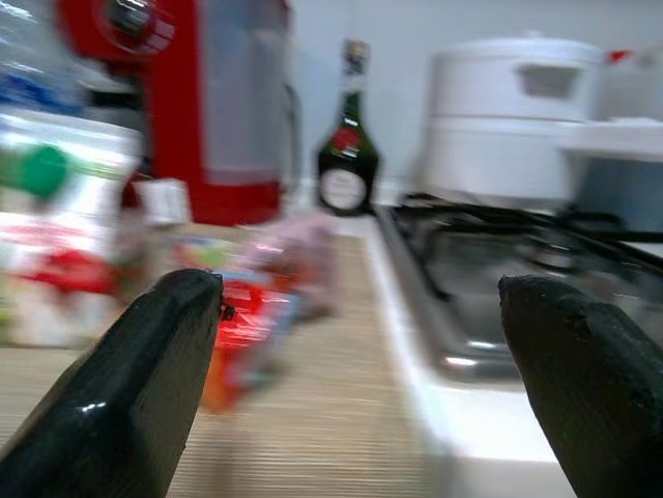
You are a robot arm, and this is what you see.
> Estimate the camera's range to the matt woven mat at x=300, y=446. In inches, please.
6.4 in
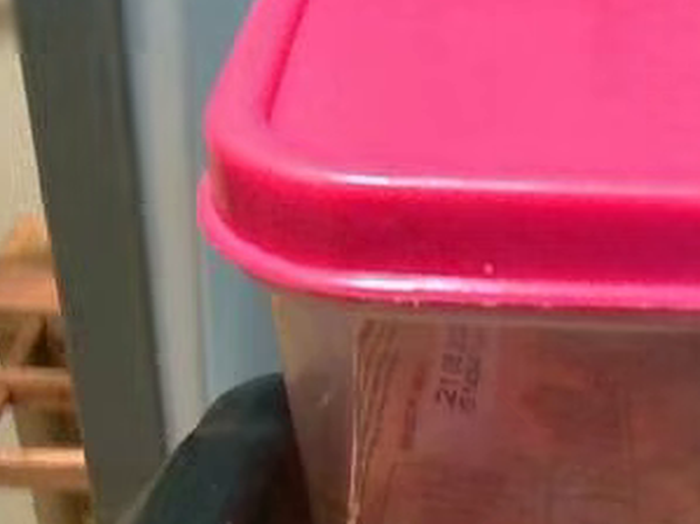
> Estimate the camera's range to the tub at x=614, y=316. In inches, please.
2.4 in
